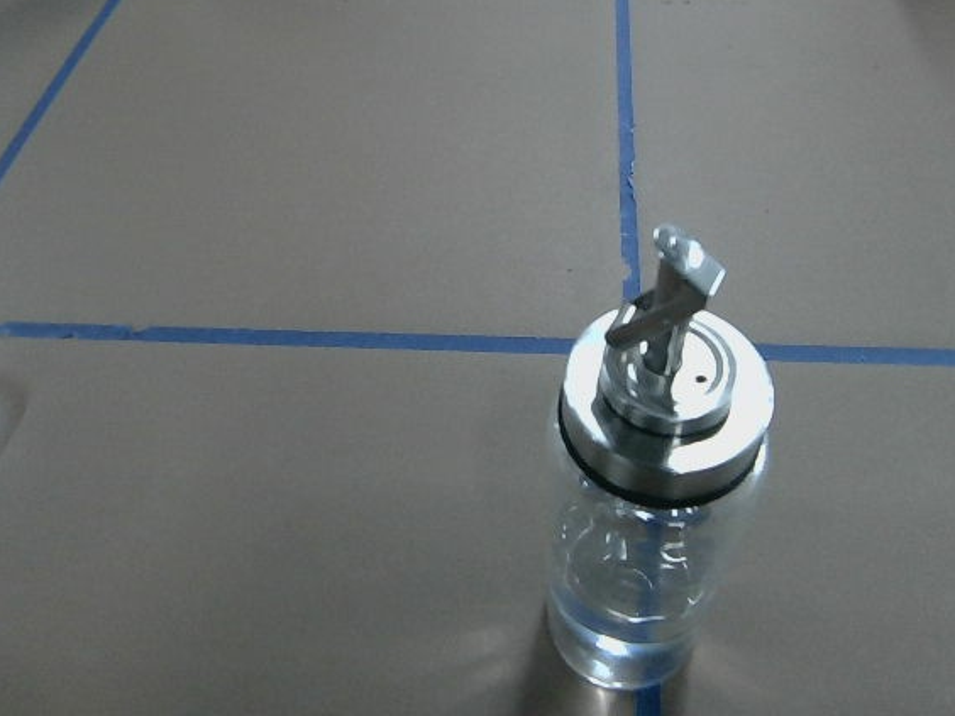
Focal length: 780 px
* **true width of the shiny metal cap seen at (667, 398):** 0.050 m
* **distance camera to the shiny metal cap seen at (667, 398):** 0.181 m
